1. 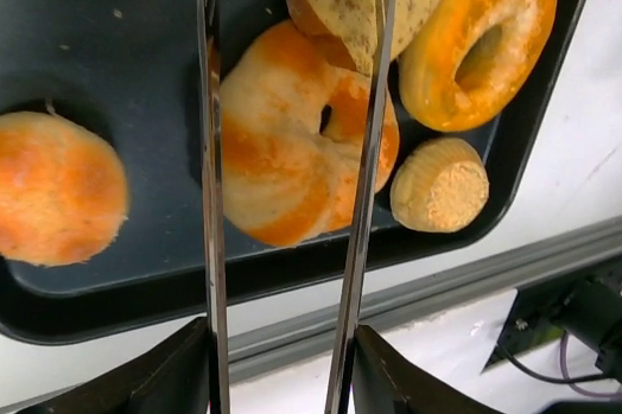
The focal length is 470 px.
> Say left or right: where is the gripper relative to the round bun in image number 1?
right
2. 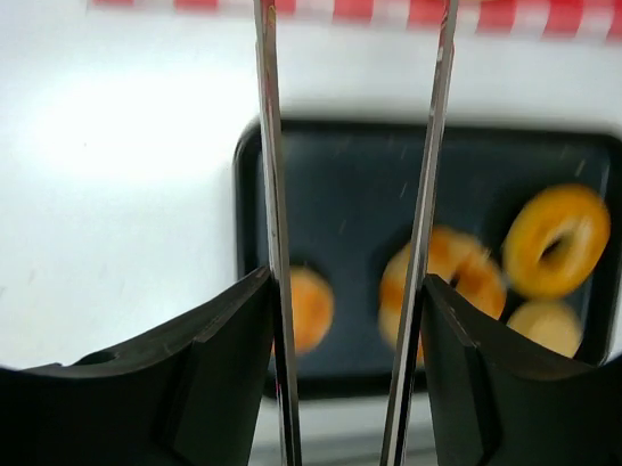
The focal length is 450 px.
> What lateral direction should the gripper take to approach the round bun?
right
